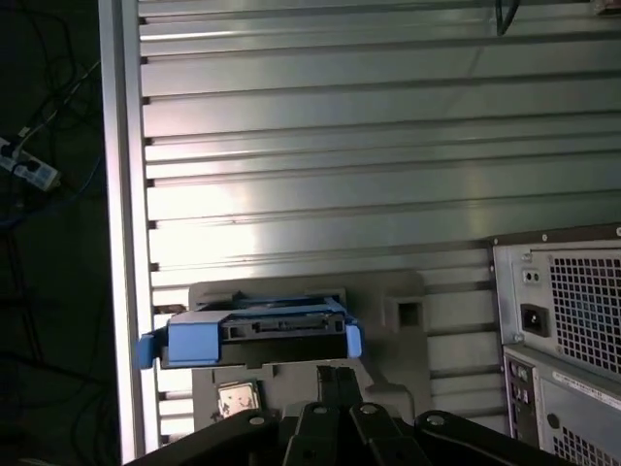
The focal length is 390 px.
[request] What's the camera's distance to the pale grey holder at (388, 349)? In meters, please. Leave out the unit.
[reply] 0.354
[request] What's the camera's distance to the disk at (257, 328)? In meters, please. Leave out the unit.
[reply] 0.205
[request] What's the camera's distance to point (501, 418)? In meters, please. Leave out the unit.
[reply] 0.360
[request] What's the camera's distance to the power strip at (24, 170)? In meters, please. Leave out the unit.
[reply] 1.121
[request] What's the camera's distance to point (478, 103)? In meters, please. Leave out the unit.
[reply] 0.372
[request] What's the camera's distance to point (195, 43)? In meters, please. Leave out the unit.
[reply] 0.367
